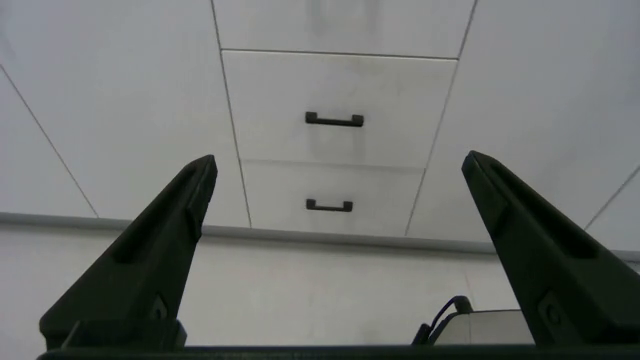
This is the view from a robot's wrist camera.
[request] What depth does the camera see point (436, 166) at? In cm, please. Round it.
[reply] 64 cm
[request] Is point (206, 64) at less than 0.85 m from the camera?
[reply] Yes
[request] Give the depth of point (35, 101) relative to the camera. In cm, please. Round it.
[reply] 61 cm
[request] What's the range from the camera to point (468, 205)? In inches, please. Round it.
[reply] 28 in
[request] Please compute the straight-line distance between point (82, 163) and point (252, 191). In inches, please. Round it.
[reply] 15 in
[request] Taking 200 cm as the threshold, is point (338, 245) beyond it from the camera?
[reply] No
